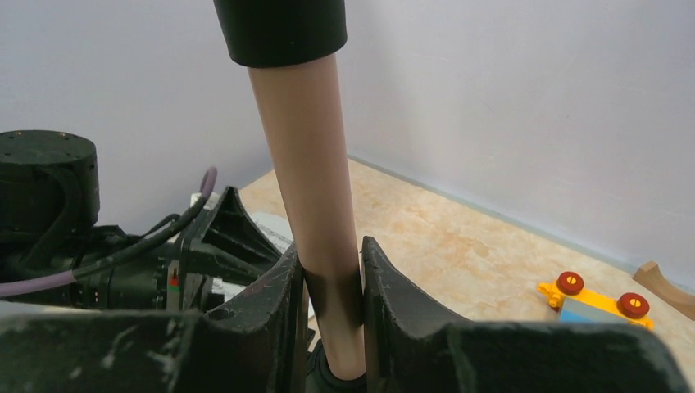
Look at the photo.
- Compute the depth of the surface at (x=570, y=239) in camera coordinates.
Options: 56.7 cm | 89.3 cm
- 56.7 cm
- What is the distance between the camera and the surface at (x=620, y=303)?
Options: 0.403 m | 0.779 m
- 0.403 m
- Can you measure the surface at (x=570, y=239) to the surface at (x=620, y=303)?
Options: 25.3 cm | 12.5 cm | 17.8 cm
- 17.8 cm
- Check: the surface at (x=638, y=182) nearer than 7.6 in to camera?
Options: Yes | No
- No
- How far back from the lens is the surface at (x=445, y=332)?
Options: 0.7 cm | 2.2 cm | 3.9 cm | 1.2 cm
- 3.9 cm
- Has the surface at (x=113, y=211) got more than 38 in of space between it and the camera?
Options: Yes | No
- No
